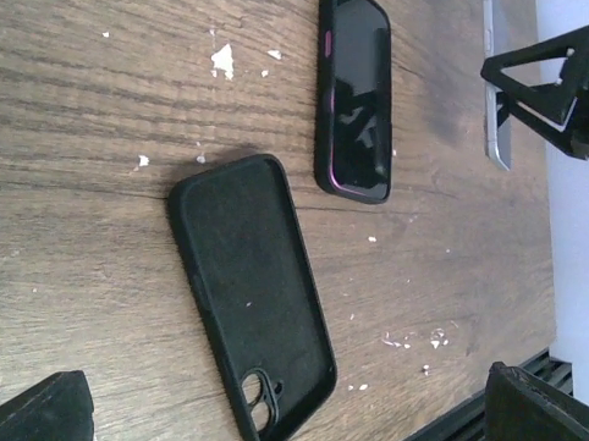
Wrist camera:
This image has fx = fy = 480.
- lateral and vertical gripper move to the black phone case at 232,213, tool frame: left: 2.8 centimetres; down: 2.9 centimetres
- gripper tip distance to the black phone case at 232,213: 16.2 centimetres
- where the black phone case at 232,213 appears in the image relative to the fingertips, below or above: above
